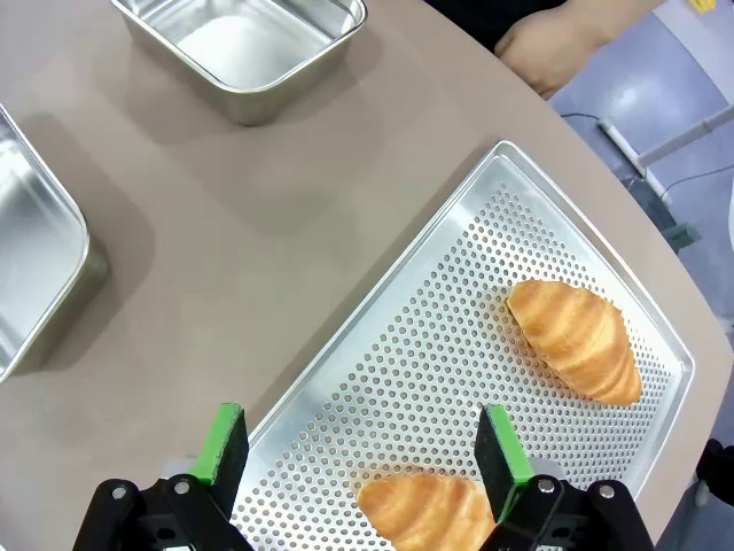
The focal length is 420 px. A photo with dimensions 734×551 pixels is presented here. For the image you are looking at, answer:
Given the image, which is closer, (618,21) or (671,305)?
(618,21)

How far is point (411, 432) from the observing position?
0.866 feet

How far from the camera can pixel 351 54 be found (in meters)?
0.298

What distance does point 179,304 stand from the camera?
24.7cm

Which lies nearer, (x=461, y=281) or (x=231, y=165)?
(x=231, y=165)

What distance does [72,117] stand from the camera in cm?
24.5

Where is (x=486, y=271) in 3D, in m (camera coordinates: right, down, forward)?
(0.086, -0.009, 0.292)

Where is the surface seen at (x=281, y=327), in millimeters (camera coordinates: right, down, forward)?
(-55, 28, 258)

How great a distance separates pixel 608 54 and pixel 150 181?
220.8 centimetres

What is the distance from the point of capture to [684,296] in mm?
341

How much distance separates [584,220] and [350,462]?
261 millimetres

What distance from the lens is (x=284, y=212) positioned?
0.884 ft

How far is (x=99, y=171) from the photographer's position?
0.246 m

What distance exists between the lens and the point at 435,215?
276mm

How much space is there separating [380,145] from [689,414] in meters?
0.406

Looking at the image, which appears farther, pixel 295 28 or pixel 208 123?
pixel 295 28

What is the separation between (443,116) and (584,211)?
0.146 metres

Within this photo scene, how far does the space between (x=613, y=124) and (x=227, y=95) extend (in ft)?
5.873

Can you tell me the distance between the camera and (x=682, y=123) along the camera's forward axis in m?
1.672

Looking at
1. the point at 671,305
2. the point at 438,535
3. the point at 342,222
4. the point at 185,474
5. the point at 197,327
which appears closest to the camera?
the point at 185,474

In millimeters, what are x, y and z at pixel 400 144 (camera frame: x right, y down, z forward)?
(24, -103, 294)

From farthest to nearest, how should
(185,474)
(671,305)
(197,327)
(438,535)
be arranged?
(671,305), (197,327), (438,535), (185,474)

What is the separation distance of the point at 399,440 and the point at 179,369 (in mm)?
150
